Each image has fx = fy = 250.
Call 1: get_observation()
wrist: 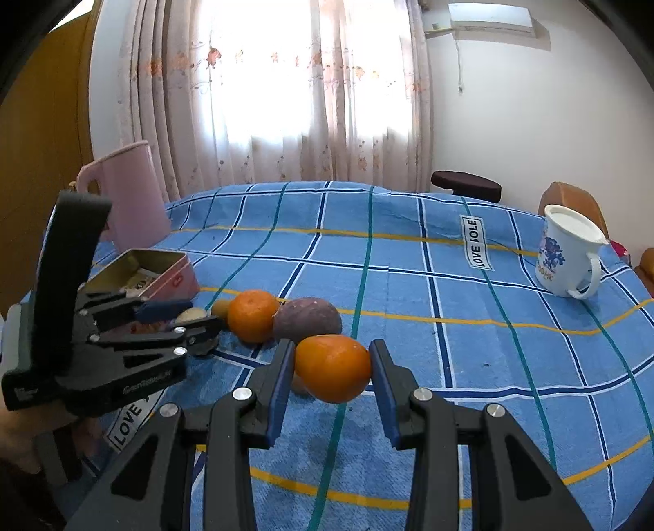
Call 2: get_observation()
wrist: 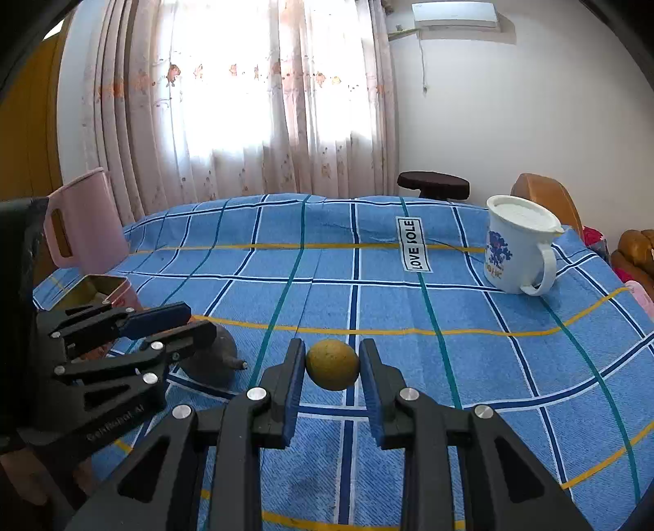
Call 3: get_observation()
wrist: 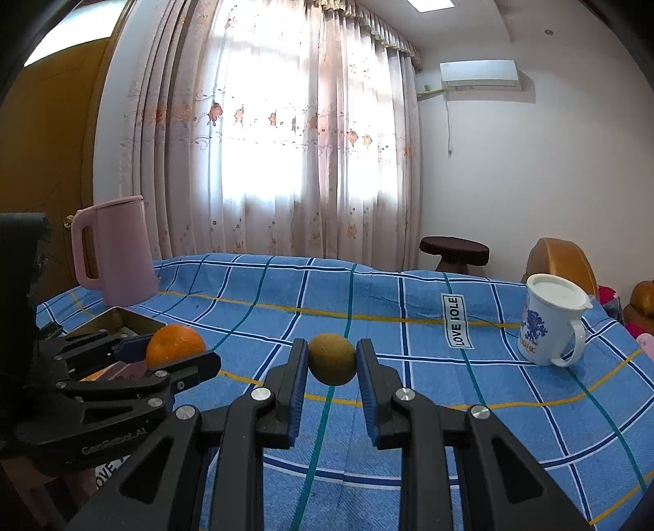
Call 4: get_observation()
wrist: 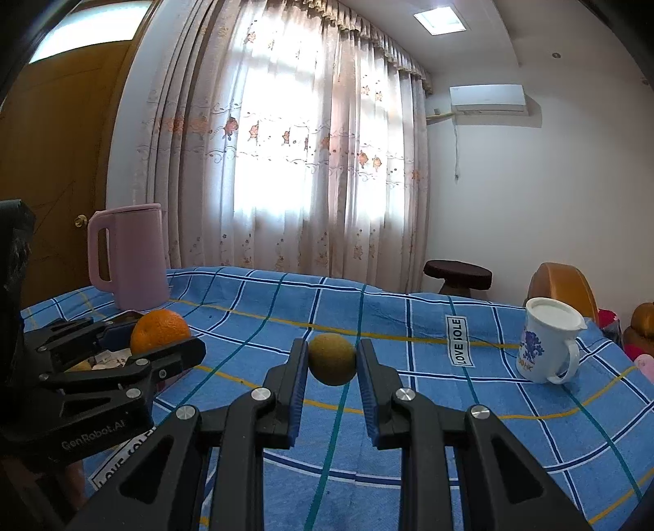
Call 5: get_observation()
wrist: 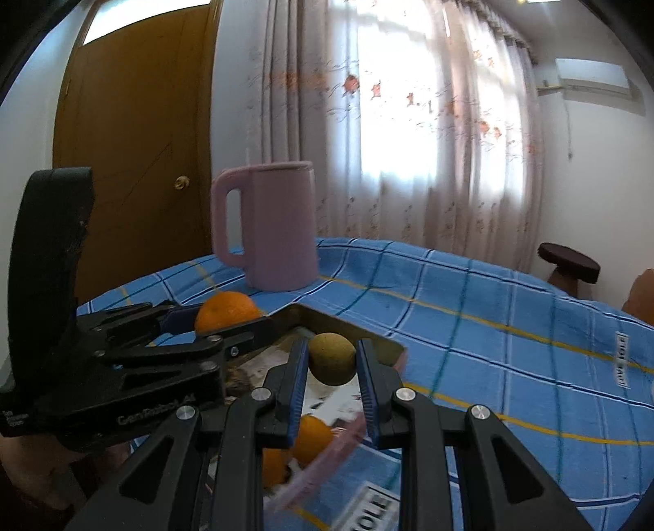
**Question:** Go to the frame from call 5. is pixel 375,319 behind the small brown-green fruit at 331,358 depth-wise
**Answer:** yes

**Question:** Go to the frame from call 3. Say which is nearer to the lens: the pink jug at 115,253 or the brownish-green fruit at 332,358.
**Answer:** The nearer one is the brownish-green fruit.

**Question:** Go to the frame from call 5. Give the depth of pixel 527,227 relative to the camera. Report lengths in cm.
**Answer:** 170.0 centimetres, roughly.

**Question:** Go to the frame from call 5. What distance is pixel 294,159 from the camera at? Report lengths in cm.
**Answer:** I'd estimate 91.4 centimetres.

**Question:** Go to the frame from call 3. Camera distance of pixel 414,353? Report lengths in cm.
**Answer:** Somewhere near 28.3 centimetres.

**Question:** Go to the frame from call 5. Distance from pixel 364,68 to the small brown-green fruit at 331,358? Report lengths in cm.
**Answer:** That's roughly 126.4 centimetres.

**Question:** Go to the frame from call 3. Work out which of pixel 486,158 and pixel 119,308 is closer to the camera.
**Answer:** Pixel 119,308, it seems.

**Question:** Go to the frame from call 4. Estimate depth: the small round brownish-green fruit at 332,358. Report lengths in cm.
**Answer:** It's about 11.9 centimetres away.

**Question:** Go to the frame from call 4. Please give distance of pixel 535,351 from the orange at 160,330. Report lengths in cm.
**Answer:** Roughly 39.6 centimetres.

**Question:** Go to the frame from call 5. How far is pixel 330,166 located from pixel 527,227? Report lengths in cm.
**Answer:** I get 191.1 centimetres.

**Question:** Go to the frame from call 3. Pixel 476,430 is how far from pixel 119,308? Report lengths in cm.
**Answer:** Best guess: 42.8 centimetres.

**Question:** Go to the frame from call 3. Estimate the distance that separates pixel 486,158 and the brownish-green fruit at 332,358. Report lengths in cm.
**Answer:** They're about 252.3 centimetres apart.

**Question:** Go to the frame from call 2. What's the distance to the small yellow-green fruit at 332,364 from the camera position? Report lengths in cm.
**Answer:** About 11.1 centimetres from the camera.

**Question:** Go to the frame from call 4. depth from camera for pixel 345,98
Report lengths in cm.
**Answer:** 137.2 centimetres from the camera.

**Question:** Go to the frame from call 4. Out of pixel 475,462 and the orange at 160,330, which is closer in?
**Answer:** That's pixel 475,462.

